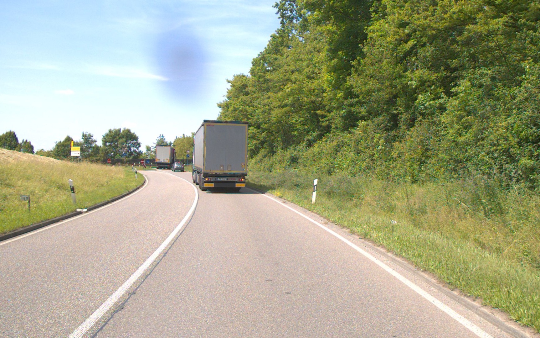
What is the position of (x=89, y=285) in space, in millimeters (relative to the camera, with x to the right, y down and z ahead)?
(-2369, 1448, 6651)

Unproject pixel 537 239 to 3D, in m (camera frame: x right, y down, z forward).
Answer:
(4.48, 1.12, 8.43)

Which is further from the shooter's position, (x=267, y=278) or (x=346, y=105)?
(x=346, y=105)

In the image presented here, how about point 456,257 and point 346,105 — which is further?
point 346,105

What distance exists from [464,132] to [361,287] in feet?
30.7

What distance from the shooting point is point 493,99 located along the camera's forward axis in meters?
12.4

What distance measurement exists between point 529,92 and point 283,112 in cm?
2849

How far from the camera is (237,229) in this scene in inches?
492

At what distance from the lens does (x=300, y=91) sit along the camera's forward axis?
37399 millimetres

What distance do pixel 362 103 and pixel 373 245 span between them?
1966cm

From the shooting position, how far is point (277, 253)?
8.97 meters

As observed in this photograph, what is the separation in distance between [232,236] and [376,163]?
13.0 metres

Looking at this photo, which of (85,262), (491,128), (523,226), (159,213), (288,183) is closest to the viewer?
(85,262)

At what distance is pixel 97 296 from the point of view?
6045 mm

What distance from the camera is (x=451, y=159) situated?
15.1m

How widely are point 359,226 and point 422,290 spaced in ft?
17.1

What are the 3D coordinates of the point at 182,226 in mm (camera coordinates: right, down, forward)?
(-2247, 1412, 13026)

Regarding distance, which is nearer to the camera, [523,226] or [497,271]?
[497,271]

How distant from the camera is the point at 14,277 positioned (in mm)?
7182

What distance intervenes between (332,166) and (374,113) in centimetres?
540

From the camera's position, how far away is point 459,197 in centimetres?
1160

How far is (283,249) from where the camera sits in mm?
9511

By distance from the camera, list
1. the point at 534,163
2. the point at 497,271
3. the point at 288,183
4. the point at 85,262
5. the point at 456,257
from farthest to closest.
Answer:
the point at 288,183
the point at 534,163
the point at 85,262
the point at 456,257
the point at 497,271
